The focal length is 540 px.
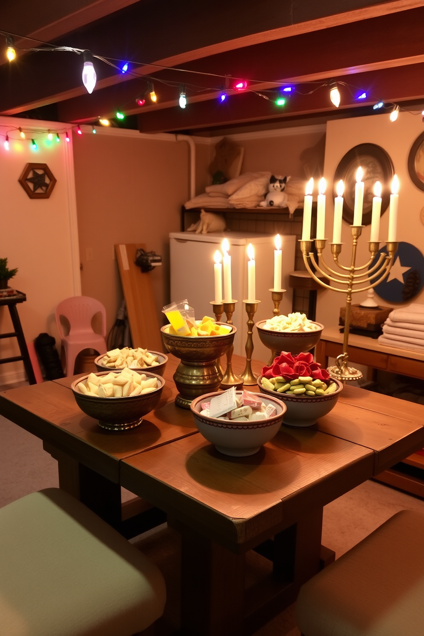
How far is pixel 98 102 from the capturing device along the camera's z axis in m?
3.74

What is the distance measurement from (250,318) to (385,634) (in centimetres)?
105

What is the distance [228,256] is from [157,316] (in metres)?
3.41

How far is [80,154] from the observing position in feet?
15.0

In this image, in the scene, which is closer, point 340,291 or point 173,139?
point 340,291

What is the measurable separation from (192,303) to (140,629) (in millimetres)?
3626

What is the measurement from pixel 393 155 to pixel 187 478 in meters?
3.03

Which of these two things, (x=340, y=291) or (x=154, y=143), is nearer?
(x=340, y=291)

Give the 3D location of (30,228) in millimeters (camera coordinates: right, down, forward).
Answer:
(-1473, -723, 4359)

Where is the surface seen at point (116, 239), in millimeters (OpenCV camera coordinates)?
(-872, -716, 4902)

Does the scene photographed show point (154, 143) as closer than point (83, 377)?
No

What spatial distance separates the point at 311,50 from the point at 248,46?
342 mm

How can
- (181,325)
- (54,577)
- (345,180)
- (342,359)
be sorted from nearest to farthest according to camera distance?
1. (54,577)
2. (181,325)
3. (342,359)
4. (345,180)

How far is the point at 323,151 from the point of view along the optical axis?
14.6 ft

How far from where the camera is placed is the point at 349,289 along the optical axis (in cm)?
198

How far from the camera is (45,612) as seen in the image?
4.10 feet

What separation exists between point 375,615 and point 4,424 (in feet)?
9.97

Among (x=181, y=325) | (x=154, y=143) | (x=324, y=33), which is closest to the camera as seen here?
(x=181, y=325)

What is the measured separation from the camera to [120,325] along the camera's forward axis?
4977 millimetres

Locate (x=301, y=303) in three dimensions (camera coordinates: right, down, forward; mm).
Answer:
(799, -127, 4770)

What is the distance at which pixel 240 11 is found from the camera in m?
2.05

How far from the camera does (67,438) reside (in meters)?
1.58

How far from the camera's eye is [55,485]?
2.85 metres
